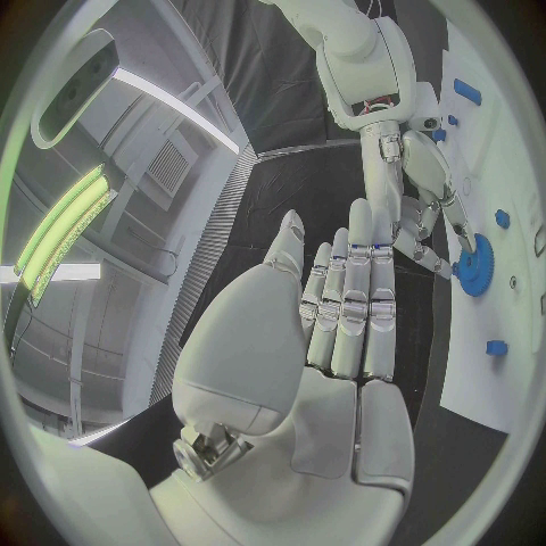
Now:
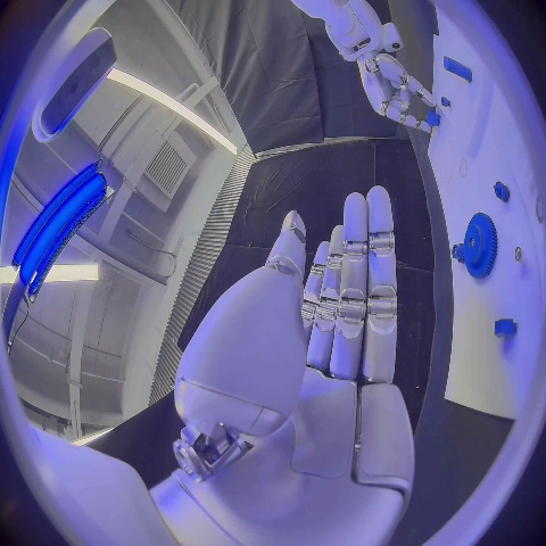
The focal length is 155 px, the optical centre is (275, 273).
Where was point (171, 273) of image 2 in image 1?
[172, 272]
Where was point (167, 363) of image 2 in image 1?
[169, 362]
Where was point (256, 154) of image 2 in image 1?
[258, 154]
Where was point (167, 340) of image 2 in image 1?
[169, 339]
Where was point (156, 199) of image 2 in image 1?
[157, 198]
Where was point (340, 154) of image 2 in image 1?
[343, 156]
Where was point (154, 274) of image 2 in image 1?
[155, 273]
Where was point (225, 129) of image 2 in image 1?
[227, 128]
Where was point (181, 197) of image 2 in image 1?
[182, 196]
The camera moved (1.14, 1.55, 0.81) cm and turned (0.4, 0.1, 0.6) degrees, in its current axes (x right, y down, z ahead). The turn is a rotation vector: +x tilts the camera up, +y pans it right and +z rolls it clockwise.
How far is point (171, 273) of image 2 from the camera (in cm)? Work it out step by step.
Same point in image 1: (172, 272)
Lens distortion: too large to triangulate
Depth ~ 151.8 cm
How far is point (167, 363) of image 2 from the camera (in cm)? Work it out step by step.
Same point in image 1: (169, 362)
Lens distortion: too large to triangulate
Depth ~ 110.7 cm
